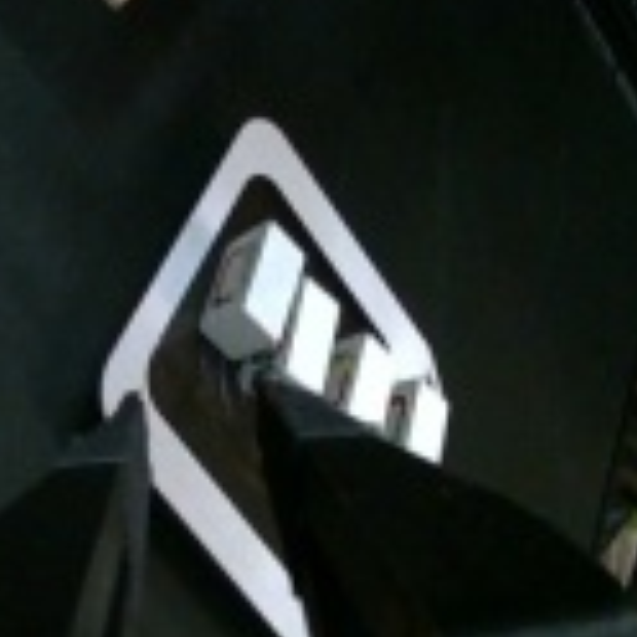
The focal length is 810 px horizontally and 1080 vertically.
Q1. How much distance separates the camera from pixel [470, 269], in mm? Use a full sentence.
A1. In this image, the depth of pixel [470, 269] is roughly 513 millimetres.

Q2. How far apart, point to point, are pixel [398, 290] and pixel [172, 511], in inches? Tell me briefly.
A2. The estimated distance from pixel [172, 511] to pixel [398, 290] is 7.3 inches.

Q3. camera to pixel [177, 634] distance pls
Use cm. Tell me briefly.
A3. Pixel [177, 634] is at a depth of 35.5 centimetres.

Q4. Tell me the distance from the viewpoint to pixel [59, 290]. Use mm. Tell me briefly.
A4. The depth of pixel [59, 290] is 344 millimetres.

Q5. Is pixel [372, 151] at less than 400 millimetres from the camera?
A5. No.

